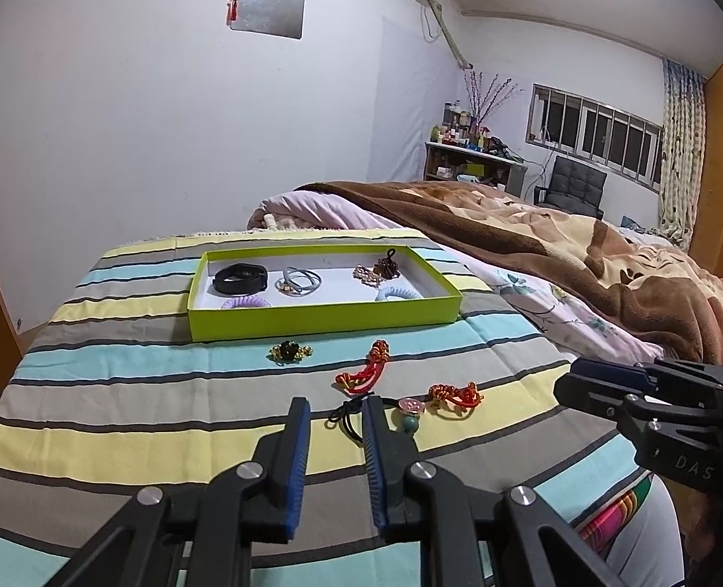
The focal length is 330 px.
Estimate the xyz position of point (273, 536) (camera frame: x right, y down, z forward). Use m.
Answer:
(-0.019, 0.056, 0.060)

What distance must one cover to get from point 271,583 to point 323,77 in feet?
6.151

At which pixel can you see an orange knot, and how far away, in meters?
[455, 395], 0.246 meters

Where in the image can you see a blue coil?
(395,294)

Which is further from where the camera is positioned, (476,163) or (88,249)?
(476,163)

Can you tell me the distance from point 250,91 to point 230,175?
40.5 cm

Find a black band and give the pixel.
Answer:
(239, 279)

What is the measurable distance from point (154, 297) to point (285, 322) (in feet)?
0.592

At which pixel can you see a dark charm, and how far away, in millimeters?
(385, 268), 434 millimeters

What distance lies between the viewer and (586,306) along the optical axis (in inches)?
22.59

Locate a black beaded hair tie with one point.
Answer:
(410,407)

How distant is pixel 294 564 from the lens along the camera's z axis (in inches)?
4.93

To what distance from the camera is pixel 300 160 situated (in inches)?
62.85

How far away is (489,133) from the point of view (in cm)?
240.1

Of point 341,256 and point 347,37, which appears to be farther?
point 347,37

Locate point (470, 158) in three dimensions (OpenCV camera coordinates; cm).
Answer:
(88.8, -109.3, 241.8)

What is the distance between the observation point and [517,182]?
2262mm

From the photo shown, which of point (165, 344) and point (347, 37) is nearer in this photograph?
point (165, 344)

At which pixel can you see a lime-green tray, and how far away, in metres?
(323, 316), 0.302 metres

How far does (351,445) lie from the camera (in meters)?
0.205

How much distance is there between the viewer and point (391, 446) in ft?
0.290

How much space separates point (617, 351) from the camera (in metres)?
0.487

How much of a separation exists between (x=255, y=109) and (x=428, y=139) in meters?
1.530
